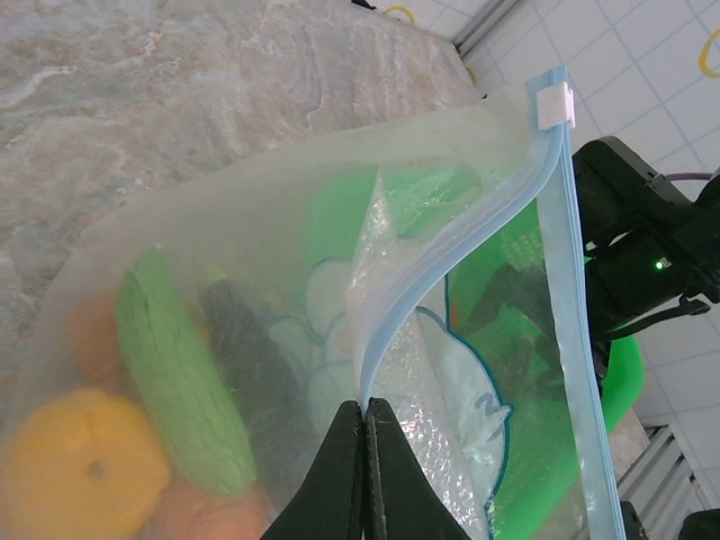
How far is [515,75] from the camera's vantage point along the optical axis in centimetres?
77.5

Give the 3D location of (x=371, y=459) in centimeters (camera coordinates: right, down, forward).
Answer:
(0.2, 3.0, 7.2)

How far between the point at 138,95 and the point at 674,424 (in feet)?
2.641

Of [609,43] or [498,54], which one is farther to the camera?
[498,54]

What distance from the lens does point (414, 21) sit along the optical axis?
0.748m

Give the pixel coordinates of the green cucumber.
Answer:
[180,383]

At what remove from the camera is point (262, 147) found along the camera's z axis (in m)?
0.409

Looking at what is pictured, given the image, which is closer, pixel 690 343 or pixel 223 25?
pixel 223 25

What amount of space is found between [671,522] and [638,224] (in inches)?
18.72

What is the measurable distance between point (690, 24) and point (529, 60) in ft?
0.745

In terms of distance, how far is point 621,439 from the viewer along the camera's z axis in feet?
1.864

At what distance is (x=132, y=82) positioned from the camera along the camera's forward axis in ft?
1.165

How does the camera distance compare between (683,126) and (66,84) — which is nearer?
(66,84)

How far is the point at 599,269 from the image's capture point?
327mm

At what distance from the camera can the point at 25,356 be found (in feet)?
0.795

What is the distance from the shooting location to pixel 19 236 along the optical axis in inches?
10.41

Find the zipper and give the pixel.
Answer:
(583, 339)

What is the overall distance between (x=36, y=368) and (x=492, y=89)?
31.92 inches

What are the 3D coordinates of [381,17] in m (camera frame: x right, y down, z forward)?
(0.035, -0.382, 0.657)
